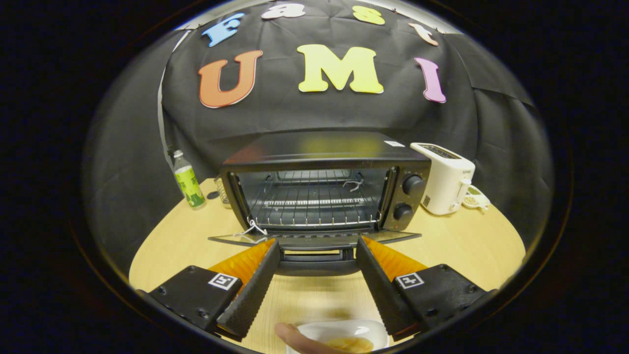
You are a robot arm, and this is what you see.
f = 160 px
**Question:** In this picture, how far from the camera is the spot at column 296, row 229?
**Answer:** Maybe 294mm.

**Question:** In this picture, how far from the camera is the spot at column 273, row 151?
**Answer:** Maybe 245mm.

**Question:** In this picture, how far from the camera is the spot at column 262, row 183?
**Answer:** Maybe 350mm.

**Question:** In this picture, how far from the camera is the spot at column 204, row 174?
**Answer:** Maybe 621mm.

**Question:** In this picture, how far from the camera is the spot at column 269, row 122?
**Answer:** Maybe 552mm.

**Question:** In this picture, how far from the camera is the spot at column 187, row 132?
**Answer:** Maybe 518mm.

